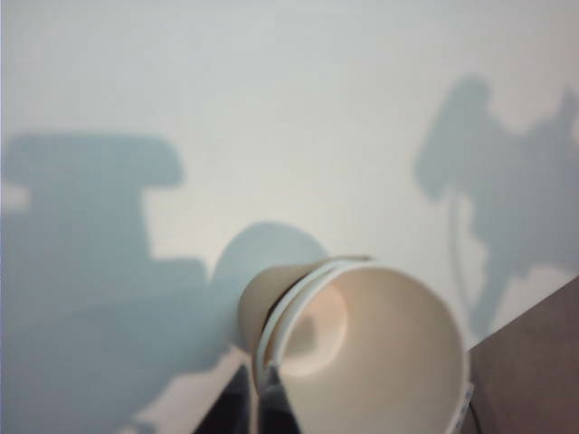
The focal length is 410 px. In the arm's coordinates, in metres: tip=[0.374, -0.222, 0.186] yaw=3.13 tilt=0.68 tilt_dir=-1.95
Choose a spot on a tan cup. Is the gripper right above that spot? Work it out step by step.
Tan cup: at (365, 347)
Spot straight below the gripper: (206, 311)
Error right in the picture ≈ 0.074 m
Error up in the picture ≈ -0.012 m
Picture right, in the arm's axes = (cos(yaw), sin(yaw)) = (cos(3.13), sin(3.13)) = (-1.000, 0.012)
Picture up, in the arm's axes = (-sin(yaw), cos(yaw)) = (-0.012, -1.000)
Move = error right * picture right + error up * picture up = 0.074 * (-1.000, 0.012) + (-0.012) * (-0.012, -1.000) = (-0.074, 0.013) m
Goal = tip + move = (0.374, -0.222) + (-0.074, 0.013) = (0.300, -0.209) m
Length of the move = sqrt((-0.074)^2 + 0.013^2) = 0.075 m
Lined up (within 0.02 m)? 0.075 >= 0.02, so no
